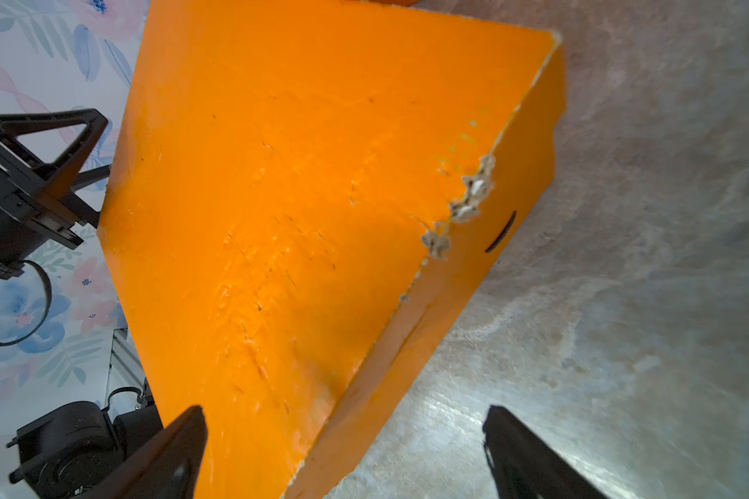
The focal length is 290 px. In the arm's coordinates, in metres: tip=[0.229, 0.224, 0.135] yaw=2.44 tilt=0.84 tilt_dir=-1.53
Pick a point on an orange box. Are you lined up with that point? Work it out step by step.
Orange box: at (332, 172)
Spot straight below the gripper: (464, 358)
Error right in the picture ≈ -0.014 m
Error up in the picture ≈ 0.084 m
Picture right, in the arm's axes = (cos(yaw), sin(yaw)) = (cos(2.44), sin(2.44)) = (-0.764, 0.645)
Picture up, in the arm's axes = (-sin(yaw), cos(yaw)) = (-0.645, -0.764)
Move = error right × picture right + error up × picture up = -0.014 × (-0.764, 0.645) + 0.084 × (-0.645, -0.764) = (-0.043, -0.073) m
Target = tip + move = (0.229, 0.224) + (-0.043, -0.073) = (0.186, 0.151) m
Distance to move = √((-0.043)² + (-0.073)²) = 0.085 m
Lined up (within 0.02 m)? 0.085 ≥ 0.02, so no
